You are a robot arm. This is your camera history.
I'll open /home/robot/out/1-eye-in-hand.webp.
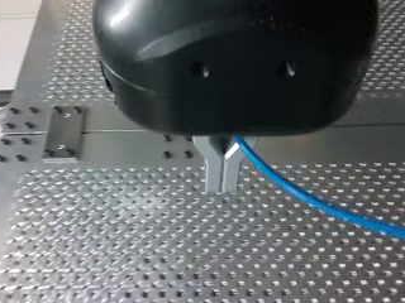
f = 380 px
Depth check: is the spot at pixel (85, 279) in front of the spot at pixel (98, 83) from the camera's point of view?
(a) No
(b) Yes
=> b
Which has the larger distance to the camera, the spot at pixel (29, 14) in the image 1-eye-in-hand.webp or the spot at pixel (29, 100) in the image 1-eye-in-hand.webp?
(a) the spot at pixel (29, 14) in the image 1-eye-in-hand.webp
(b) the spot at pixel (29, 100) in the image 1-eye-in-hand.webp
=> a
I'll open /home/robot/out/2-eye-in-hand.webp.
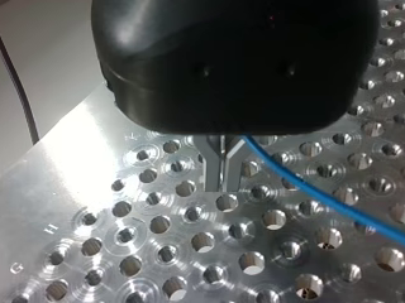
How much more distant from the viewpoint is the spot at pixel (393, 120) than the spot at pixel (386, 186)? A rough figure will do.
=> 1 inch
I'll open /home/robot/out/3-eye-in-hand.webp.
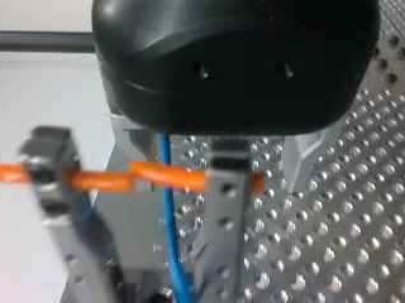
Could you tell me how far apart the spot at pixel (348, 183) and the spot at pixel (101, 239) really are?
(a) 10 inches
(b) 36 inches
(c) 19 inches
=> a
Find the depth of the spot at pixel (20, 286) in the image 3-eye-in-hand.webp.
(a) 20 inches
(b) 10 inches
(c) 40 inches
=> c
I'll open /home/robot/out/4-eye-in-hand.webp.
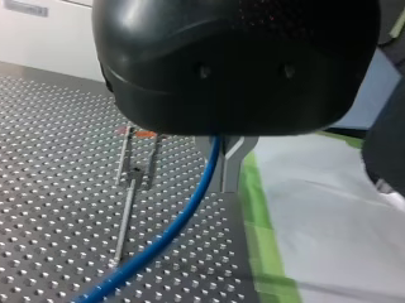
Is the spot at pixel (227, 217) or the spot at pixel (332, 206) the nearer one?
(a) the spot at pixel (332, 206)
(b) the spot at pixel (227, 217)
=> b
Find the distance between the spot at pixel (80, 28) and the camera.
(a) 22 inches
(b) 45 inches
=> b
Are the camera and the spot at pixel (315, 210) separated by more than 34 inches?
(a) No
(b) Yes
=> a
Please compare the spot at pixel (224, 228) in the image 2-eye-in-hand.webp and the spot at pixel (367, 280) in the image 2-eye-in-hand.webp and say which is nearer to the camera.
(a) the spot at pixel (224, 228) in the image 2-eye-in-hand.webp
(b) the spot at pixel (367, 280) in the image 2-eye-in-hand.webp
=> b
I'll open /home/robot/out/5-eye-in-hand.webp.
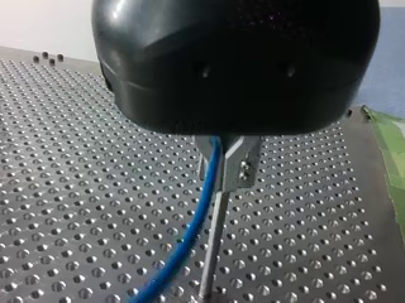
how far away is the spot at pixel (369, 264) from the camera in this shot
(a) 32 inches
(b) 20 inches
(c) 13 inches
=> c
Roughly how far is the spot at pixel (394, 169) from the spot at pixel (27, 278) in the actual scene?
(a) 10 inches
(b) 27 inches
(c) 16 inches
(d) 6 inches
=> c
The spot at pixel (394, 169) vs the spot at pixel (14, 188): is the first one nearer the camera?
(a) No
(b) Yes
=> a
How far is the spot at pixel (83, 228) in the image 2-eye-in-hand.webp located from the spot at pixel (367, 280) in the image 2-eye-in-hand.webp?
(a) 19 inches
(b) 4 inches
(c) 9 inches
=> b
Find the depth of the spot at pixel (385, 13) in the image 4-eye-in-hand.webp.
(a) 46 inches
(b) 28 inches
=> a
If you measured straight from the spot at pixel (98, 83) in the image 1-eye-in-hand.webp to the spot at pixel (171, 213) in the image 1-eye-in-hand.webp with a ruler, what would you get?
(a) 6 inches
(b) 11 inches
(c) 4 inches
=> b
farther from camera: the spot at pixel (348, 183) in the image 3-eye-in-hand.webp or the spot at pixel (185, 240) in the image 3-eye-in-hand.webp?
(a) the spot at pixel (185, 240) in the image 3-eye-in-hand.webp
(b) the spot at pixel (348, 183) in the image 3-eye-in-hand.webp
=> b
